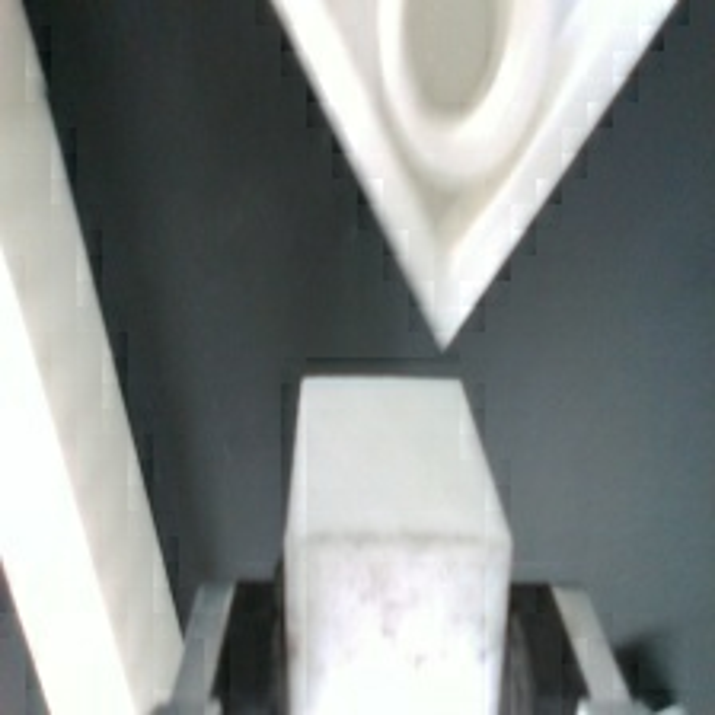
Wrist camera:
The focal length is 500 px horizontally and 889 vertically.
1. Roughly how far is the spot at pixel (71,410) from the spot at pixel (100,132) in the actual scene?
Best guess: 0.041 meters.
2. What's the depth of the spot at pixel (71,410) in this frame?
Approximately 0.123 meters.
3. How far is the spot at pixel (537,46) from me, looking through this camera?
I'd estimate 0.100 meters.
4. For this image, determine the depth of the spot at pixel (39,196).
Close to 0.121 meters.
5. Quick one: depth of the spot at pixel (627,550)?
0.155 meters.
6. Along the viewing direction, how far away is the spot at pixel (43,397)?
The camera is 0.115 meters from the spot at pixel (43,397).
